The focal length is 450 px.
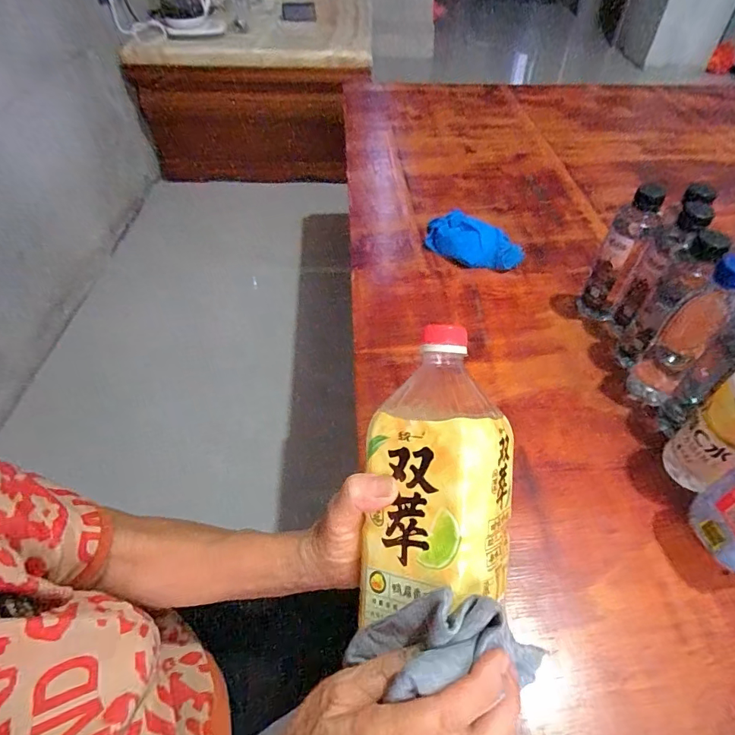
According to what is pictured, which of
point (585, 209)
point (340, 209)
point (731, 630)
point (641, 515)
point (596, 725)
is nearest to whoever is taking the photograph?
point (596, 725)

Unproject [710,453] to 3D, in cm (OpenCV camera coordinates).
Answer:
(32.4, 8.2, 40.6)

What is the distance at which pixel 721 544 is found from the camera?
38.3cm

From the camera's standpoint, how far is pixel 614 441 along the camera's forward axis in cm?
48.9

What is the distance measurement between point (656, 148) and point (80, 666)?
4.299 feet

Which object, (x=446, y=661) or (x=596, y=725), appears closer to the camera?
(x=446, y=661)

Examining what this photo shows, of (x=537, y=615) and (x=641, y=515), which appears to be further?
(x=641, y=515)

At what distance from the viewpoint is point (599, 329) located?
2.020 ft

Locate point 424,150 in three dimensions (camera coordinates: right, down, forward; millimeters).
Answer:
(134, -500, 1064)

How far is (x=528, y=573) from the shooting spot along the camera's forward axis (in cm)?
39.7

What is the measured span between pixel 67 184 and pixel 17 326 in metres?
0.55

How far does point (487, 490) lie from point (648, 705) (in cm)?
25.8

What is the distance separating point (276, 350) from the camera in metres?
1.38

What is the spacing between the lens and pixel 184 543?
342 mm

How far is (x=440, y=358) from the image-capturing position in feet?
0.96

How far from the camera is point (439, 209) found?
34.08 inches

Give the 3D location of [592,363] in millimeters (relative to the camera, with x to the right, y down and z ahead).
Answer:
(292, -5, 569)

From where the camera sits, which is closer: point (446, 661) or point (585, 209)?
point (446, 661)

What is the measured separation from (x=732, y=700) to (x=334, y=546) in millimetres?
343

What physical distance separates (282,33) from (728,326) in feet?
6.73

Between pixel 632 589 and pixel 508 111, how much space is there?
1178 mm

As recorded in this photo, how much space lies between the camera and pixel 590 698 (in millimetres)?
336

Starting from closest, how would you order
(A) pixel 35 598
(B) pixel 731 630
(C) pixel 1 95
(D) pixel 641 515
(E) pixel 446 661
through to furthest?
1. (E) pixel 446 661
2. (A) pixel 35 598
3. (B) pixel 731 630
4. (D) pixel 641 515
5. (C) pixel 1 95
